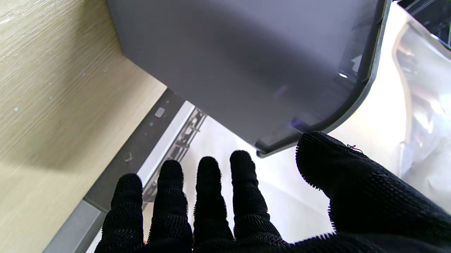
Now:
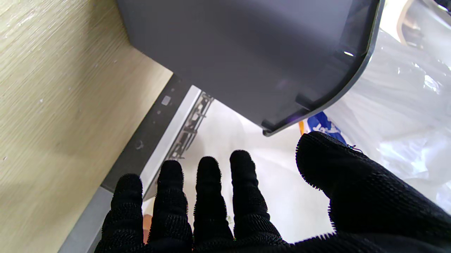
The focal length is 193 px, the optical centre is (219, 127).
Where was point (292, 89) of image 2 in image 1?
[288, 112]
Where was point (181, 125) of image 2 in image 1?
[173, 139]
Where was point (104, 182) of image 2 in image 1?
[86, 195]
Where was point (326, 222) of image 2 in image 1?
hidden
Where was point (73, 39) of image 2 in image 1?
[57, 46]
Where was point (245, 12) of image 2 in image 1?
[240, 29]
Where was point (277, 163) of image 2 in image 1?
[271, 183]
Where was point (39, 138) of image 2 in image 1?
[11, 150]
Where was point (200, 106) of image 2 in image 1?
[194, 120]
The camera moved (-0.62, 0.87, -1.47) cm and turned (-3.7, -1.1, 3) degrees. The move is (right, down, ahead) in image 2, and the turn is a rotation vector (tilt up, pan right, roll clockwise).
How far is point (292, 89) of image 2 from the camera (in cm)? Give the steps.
In image 1: (288, 112)
Lens distortion: small
Corrected for the turn = (288, 112) rotated by (3.7, 1.1, -3) degrees = (292, 95)
Parallax in y = 95 - 89 = 6 px, too small to triangulate
Depth ~ 19.1 cm
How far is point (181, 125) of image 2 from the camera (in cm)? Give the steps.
In image 1: (173, 139)
Lens distortion: small
Corrected for the turn = (173, 139) rotated by (3.7, 1.1, -3) degrees = (177, 129)
Parallax in x = 177 - 181 = -4 px, too small to triangulate
Depth ~ 52.8 cm
